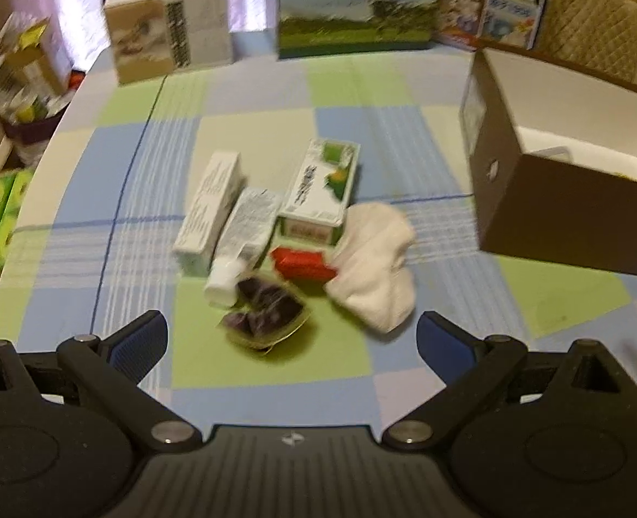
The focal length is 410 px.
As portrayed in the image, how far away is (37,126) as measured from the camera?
860 millimetres

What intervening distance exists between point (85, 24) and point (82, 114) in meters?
1.157

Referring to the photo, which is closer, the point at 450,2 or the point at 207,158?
the point at 207,158

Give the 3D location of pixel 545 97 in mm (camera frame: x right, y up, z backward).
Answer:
(314, 210, -460)

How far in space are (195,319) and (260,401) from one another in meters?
0.087

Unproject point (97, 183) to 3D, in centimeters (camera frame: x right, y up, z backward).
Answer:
(-24.6, 8.0, -40.1)

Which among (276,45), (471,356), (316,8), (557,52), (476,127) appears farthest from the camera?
(557,52)

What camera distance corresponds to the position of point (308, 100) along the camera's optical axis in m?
0.516

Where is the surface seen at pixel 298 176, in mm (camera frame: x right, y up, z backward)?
(-18, 77, -378)

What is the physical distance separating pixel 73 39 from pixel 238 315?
159.3cm

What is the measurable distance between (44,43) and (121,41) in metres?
0.574

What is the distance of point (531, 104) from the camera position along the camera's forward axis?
0.474 metres

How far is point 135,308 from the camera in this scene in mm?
316

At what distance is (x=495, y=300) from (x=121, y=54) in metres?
0.571

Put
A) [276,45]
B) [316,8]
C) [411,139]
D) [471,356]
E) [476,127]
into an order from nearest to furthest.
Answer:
[471,356] < [476,127] < [411,139] < [316,8] < [276,45]

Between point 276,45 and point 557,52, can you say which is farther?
point 557,52

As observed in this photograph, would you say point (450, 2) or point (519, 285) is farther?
point (450, 2)

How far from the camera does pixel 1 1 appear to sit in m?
0.980

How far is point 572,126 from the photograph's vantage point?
0.484 meters

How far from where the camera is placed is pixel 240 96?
1.684 ft

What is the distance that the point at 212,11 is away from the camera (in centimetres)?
48.8

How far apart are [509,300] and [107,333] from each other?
348 millimetres

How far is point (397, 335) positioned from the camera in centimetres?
31.7
